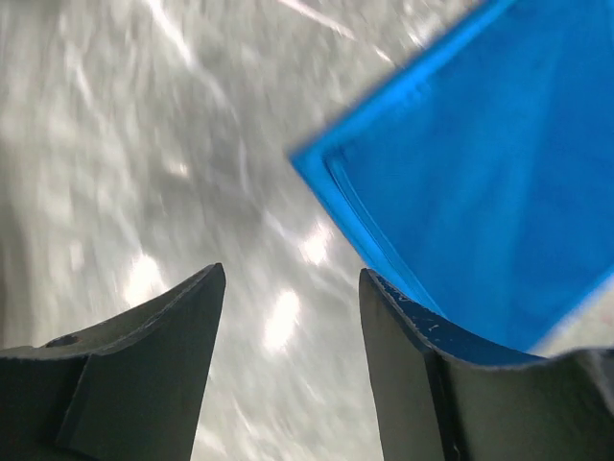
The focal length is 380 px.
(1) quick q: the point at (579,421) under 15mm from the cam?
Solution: No.
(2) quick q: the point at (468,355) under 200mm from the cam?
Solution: Yes.
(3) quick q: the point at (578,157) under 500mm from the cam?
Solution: Yes.
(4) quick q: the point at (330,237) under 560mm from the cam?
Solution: Yes.
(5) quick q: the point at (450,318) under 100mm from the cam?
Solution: No.
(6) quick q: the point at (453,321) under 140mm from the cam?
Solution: No.
